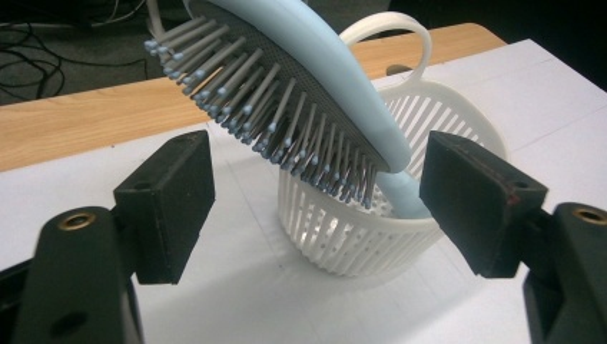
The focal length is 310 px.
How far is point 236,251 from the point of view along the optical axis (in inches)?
8.63

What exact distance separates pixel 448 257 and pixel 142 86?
33.7 centimetres

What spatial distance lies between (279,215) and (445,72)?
31.9cm

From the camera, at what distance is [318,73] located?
0.09 metres

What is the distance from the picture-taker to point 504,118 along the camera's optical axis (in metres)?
0.37

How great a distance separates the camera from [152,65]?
1323 mm

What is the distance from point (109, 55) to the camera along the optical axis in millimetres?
1313

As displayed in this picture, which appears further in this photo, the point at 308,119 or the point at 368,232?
the point at 368,232

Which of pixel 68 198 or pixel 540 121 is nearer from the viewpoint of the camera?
pixel 68 198

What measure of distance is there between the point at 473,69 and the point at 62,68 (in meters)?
1.46

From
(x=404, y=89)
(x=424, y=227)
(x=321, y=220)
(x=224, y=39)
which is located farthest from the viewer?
(x=404, y=89)

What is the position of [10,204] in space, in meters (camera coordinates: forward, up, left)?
(0.212, -0.022, 0.201)

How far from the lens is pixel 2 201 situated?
21.2cm

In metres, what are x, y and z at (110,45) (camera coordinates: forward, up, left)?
(1.353, 0.558, 0.847)

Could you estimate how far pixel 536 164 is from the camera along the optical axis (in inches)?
13.03

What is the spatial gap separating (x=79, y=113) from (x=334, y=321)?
293 millimetres

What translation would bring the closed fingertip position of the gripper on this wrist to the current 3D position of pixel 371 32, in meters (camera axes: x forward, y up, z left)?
(0.049, 0.066, -0.029)

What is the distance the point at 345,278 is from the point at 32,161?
0.27 meters

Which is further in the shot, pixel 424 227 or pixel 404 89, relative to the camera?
pixel 404 89

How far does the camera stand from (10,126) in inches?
10.70

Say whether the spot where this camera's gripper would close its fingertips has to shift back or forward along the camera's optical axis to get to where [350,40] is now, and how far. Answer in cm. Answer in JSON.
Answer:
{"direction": "forward", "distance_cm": 4.6}

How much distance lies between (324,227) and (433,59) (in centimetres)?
38.3

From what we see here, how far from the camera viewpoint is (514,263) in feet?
0.26

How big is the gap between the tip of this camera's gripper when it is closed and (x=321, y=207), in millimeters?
52

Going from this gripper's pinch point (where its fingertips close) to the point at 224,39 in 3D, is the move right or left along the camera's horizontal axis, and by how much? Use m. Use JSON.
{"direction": "left", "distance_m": 0.026}

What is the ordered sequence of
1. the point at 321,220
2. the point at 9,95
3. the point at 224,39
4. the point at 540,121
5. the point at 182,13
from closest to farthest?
1. the point at 224,39
2. the point at 321,220
3. the point at 540,121
4. the point at 9,95
5. the point at 182,13

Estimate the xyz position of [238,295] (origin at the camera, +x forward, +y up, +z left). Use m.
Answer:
(0.202, -0.080, 0.043)
